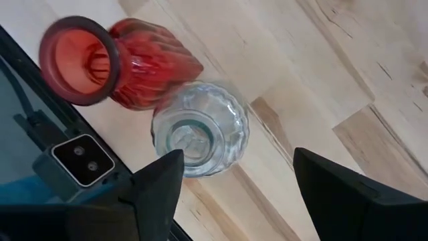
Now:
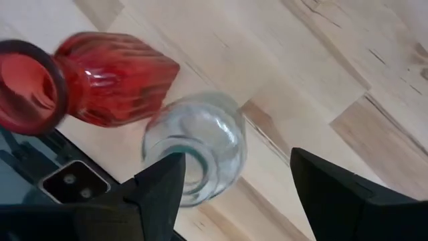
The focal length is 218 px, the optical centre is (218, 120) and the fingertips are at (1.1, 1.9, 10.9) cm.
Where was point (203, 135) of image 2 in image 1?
[214, 113]
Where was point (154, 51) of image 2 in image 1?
[184, 49]
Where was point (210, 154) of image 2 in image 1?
[218, 130]
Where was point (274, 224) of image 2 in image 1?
[268, 220]
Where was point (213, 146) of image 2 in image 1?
[221, 126]
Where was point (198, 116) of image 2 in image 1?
[212, 96]
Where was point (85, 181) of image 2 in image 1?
[92, 156]
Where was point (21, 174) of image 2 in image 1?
[32, 139]
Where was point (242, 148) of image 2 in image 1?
[245, 136]
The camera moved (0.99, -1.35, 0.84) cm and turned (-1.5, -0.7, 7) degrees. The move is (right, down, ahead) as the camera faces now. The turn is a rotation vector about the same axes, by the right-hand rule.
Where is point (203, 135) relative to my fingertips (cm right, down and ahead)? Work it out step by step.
Match in image 1: (214, 113)
Lens distortion: small
Corrected for the turn = (214, 113) rotated by (1.5, 0.7, -7) degrees = (215, 108)
Shift in y = 108 - 135 = -27 px
Pixels from centre = 108 - 120 = -12 px
Depth = (focal length * move down - pixels from centre * move ahead) / shift = (218 * (-1.35) - (-12) * 0.84) / (-27) = (-294.3 - (-10.08)) / (-27) = -284.22 / (-27) = 10.5 cm
Right of the camera = (x - centre x) * depth / focal length = (203 - 218) * 10.5 / 218 = -0.7 cm
Down from the camera = (y - centre y) * depth / focal length = (135 - 120) * 10.5 / 218 = 0.7 cm
Offset = (right, down, depth) - fingertips = (-0.7, 0.7, 10.5) - (1.1, 1.9, 10.9) = (-1.8, -1.2, -0.4) cm
Is that point where the fingertips would close? maybe
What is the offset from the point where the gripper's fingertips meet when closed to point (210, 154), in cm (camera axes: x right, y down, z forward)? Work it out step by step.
Match in image 1: (218, 130)
Lens distortion: small
Corrected for the turn = (218, 130) rotated by (1.5, 0.7, -7) degrees = (222, 124)
Shift in y = 124 - 154 = -30 px
Pixels from centre = 124 - 120 = 4 px
Depth = (focal length * move down - pixels from centre * move ahead) / shift = (218 * (-1.35) - 4 * 0.84) / (-30) = (-294.3 - 3.36) / (-30) = -297.66 / (-30) = 9.9 cm
Right of the camera = (x - centre x) * depth / focal length = (210 - 218) * 9.9 / 218 = -0.4 cm
Down from the camera = (y - centre y) * depth / focal length = (154 - 120) * 9.9 / 218 = 1.5 cm
Offset = (right, down, depth) - fingertips = (-0.4, 1.5, 9.9) - (1.1, 1.9, 10.9) = (-1.5, -0.4, -1.0) cm
Is that point where the fingertips would close? yes
